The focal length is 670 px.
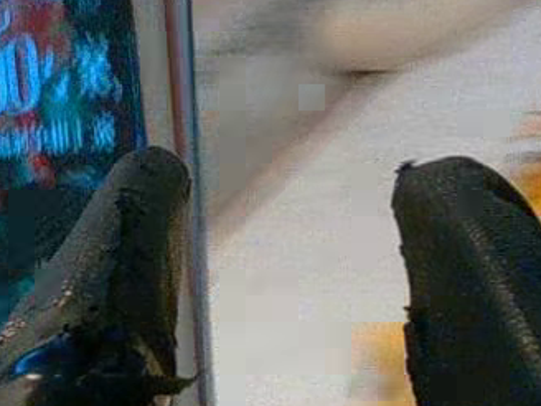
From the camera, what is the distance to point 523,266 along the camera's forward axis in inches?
2.78

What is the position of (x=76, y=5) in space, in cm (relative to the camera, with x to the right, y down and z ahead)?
(-5.9, -6.0, 19.8)

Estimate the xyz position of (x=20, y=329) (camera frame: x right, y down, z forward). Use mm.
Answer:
(-24, 12, 65)

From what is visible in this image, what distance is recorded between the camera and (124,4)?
0.190m

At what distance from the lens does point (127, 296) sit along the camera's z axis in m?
0.068

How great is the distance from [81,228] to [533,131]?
0.664 meters

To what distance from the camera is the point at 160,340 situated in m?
0.069

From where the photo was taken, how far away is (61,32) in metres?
0.202

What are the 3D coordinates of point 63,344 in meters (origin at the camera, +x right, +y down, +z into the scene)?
(-0.019, 0.013, 0.062)

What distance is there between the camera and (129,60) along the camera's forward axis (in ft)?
0.631

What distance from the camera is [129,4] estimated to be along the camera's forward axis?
7.48 inches

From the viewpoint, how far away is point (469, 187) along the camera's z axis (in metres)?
0.085

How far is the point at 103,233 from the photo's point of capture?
7.5cm

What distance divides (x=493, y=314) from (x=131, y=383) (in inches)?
1.41
